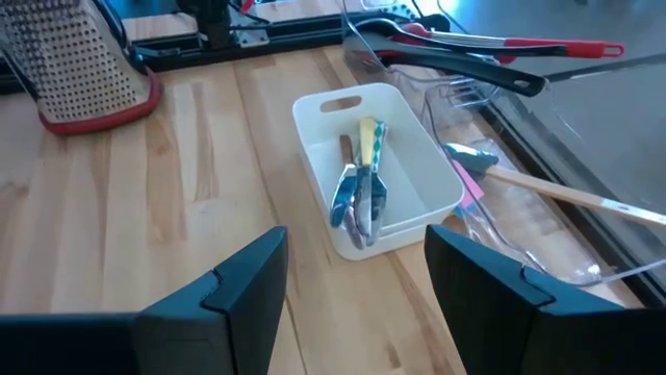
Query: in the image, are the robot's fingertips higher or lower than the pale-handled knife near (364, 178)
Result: lower
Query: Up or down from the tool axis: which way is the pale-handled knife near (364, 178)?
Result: down
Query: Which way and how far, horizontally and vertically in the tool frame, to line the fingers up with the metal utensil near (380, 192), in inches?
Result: 1.5 in right and 3.0 in down
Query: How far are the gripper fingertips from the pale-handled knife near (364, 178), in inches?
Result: 10.4 in
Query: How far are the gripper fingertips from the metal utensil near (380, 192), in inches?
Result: 9.9 in
